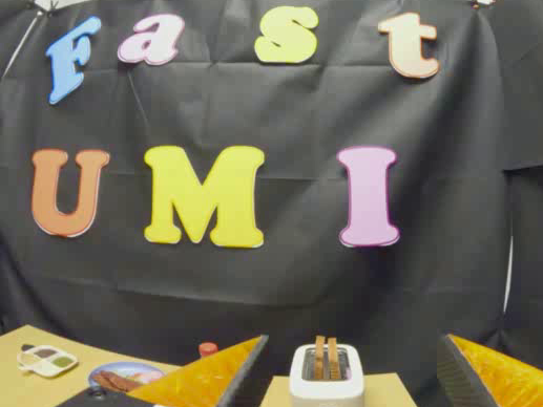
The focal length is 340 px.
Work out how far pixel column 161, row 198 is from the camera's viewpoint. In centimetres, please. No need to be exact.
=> 93
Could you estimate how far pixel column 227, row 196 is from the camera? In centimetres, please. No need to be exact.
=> 92
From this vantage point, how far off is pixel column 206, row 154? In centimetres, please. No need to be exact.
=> 93
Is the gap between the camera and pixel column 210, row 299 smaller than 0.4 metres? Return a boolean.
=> False
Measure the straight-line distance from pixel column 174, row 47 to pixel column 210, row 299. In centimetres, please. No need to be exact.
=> 89
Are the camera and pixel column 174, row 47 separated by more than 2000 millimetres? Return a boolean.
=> False
